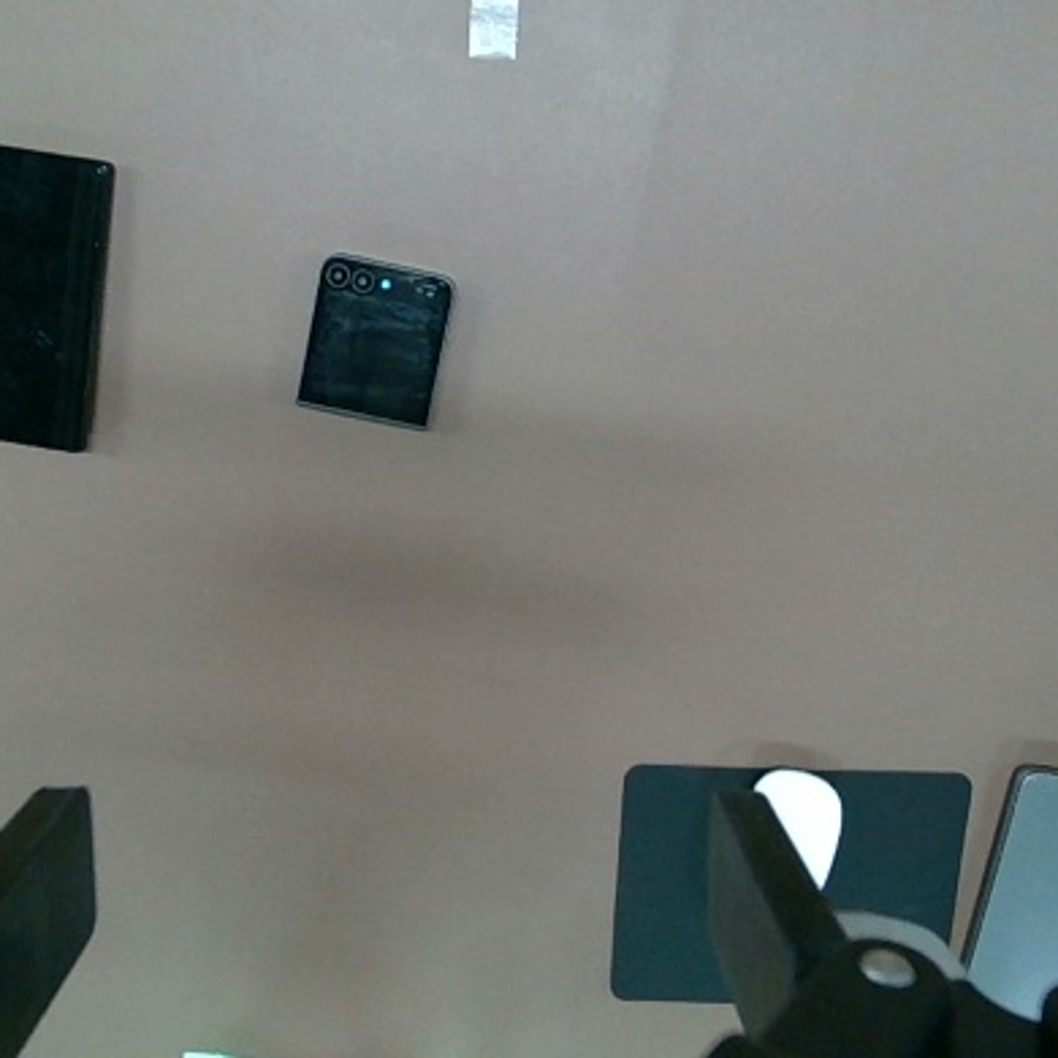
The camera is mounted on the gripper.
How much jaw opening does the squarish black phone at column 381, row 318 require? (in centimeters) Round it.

My estimate is 7 cm.

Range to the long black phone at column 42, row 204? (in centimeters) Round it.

The camera is 55 cm from the long black phone at column 42, row 204.

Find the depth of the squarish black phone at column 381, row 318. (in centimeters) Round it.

It's 56 cm away.

